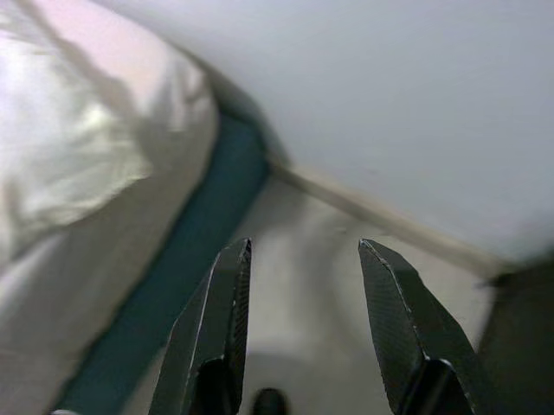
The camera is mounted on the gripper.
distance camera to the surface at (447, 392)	7 centimeters.
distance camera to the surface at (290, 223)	78 centimeters.
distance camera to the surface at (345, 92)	42 centimeters.
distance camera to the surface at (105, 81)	41 centimeters.
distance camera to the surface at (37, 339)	41 centimeters.
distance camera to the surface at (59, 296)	41 centimeters.
